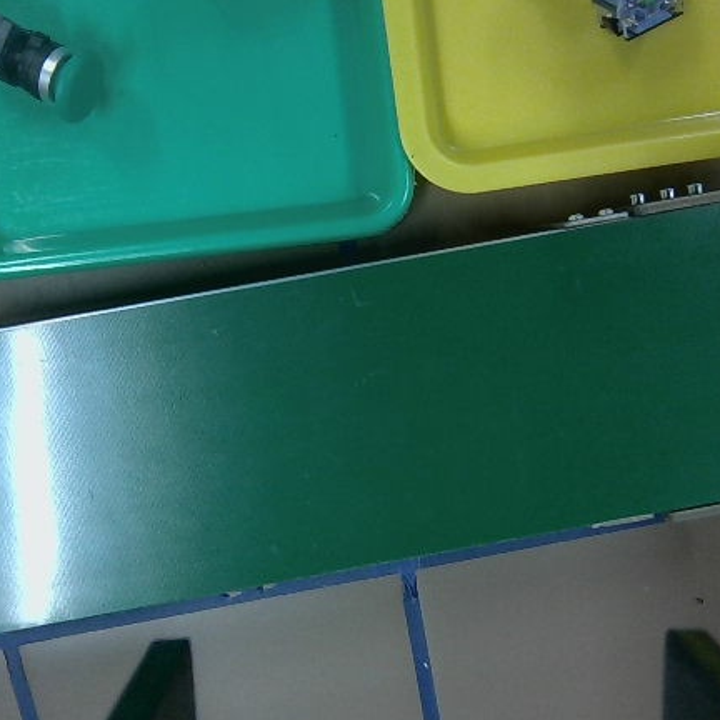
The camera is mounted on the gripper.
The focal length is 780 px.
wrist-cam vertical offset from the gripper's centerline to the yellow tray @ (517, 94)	Up: 180 mm
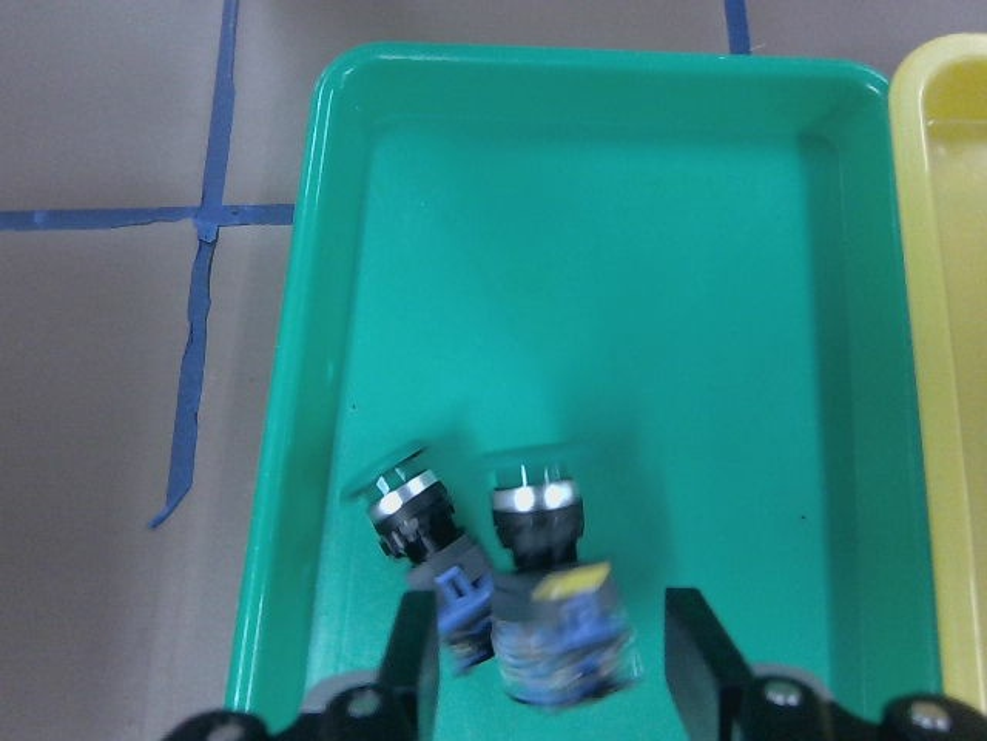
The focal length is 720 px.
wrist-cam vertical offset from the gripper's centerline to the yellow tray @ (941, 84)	Up: 161 mm
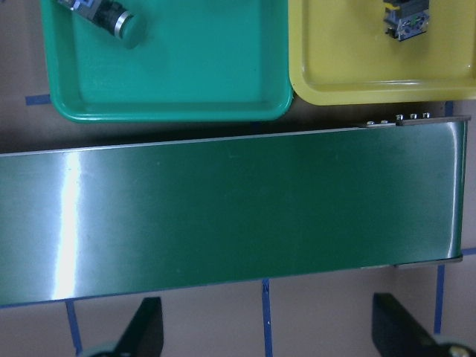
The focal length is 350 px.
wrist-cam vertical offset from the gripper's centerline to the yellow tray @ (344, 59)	Up: 166 mm
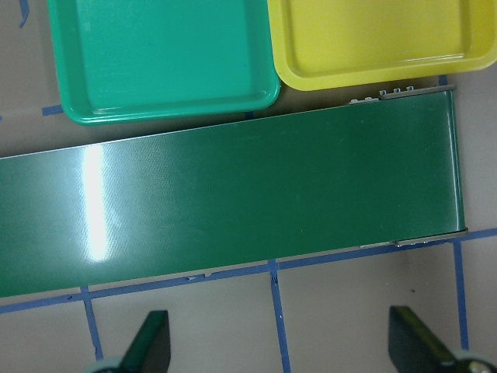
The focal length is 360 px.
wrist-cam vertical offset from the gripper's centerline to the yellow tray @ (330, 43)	Up: 197 mm
